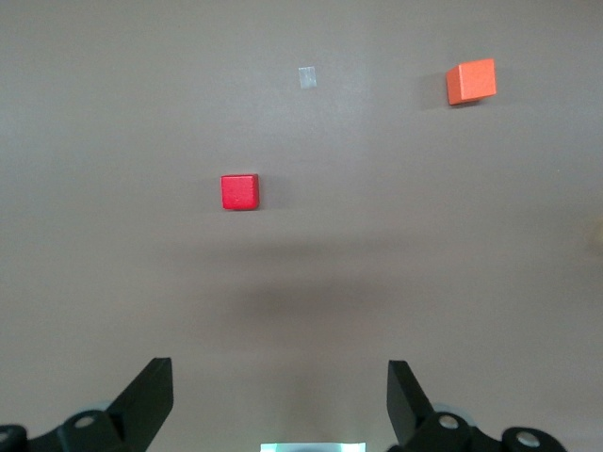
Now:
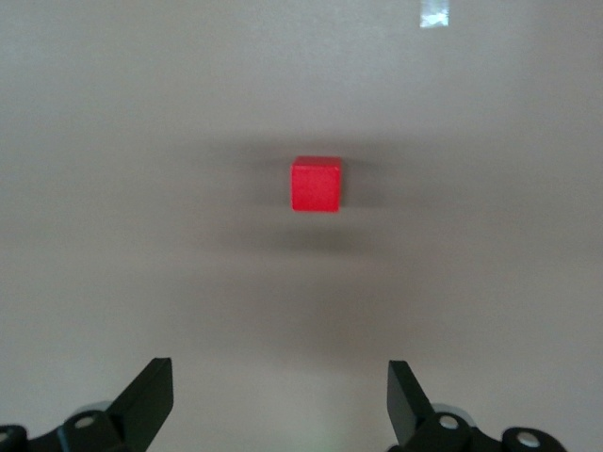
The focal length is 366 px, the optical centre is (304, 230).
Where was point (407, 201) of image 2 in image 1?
[308, 202]
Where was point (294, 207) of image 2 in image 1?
[224, 206]
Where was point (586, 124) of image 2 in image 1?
[414, 143]
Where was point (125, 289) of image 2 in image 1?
[97, 290]
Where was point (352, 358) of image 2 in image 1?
[283, 334]
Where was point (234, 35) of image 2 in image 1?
[180, 96]
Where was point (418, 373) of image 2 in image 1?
[337, 343]
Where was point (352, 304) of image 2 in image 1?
[278, 287]
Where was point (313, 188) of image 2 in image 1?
[237, 192]
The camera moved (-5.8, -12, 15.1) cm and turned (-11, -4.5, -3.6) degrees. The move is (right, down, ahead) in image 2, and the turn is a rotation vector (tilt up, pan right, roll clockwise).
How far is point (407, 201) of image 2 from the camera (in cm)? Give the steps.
Match in image 1: (308, 202)
Lens distortion: small
With the camera's turn undone = (308, 202) rotated by (11, 4.5, 3.6) degrees = (342, 130)
Parallax in y = 130 − 201 = -71 px
Pixels from centre = 130 − 230 = -100 px
Depth = (focal length × move down − pixels from centre × move ahead) ÷ parallax = (366 × (-12) − (-100) × 15.1) ÷ (-71) = (-4392 − (-1510)) ÷ (-71) = -2882 ÷ (-71) = 40.6 cm
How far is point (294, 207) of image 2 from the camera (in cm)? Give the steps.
Match in image 1: (224, 206)
Lens distortion: small
With the camera's turn undone = (224, 206) rotated by (11, 4.5, 3.6) degrees = (256, 130)
Parallax in y = 130 − 207 = -77 px
Pixels from centre = 130 − 230 = -100 px
Depth = (focal length × move down − pixels from centre × move ahead) ÷ parallax = (366 × (-12) − (-100) × 15.1) ÷ (-77) = (-4392 − (-1510)) ÷ (-77) = -2882 ÷ (-77) = 37.4 cm
